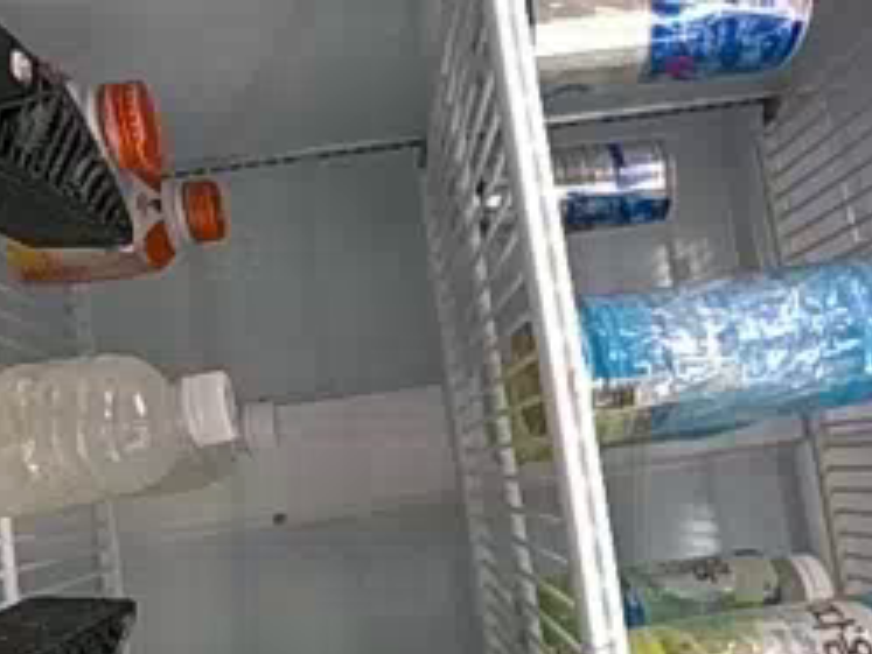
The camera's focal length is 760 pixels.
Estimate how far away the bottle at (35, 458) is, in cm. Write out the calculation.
True span ≈ 5.6 cm
Edge pixels: (20, 369), (44, 507)
Apparent span = √((44 − 20)² + (507 − 369)²) = 140 px
Distance = focal length × true span / apparent span = 760 × 5.6 / 140 = 30.4 cm
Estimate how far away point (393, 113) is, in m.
0.555
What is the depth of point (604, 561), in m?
0.257
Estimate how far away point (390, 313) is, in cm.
60.6
